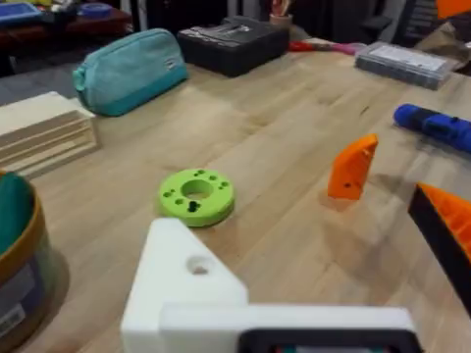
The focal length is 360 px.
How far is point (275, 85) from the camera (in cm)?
72.5
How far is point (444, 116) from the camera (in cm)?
56.3
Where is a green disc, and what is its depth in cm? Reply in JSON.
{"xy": [188, 202], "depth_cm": 39.9}
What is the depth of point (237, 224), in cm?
40.8
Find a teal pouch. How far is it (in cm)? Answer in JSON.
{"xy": [134, 69], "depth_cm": 60.7}
